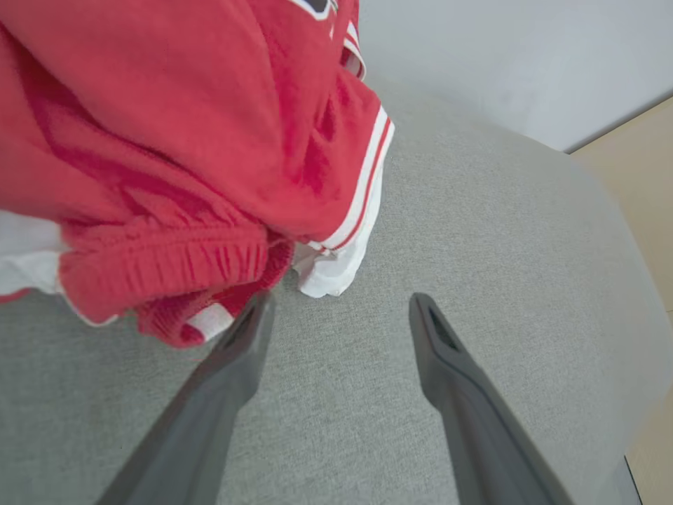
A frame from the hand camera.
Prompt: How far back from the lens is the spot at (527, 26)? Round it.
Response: 55 cm.

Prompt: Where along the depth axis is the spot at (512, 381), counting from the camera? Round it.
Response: 24 cm.

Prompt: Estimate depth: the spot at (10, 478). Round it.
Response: 12 cm.

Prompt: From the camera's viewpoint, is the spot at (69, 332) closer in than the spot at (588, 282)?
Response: Yes.

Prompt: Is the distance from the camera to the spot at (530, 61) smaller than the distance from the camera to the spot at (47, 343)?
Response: No.

